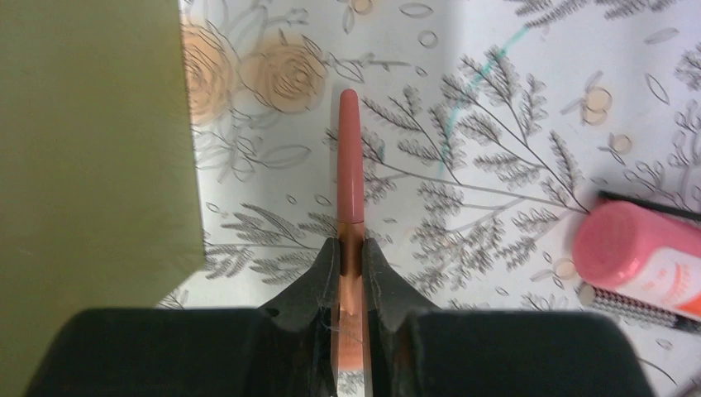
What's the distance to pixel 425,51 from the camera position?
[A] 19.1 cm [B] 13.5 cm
[B] 13.5 cm

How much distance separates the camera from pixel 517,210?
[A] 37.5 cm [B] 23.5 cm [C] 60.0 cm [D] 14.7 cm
[D] 14.7 cm

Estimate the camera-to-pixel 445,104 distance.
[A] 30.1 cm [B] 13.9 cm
[B] 13.9 cm

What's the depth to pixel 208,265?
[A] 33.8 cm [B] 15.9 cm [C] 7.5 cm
[B] 15.9 cm

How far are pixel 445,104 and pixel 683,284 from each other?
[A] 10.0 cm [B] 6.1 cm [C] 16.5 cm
[A] 10.0 cm

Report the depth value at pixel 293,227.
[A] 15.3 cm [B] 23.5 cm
[A] 15.3 cm

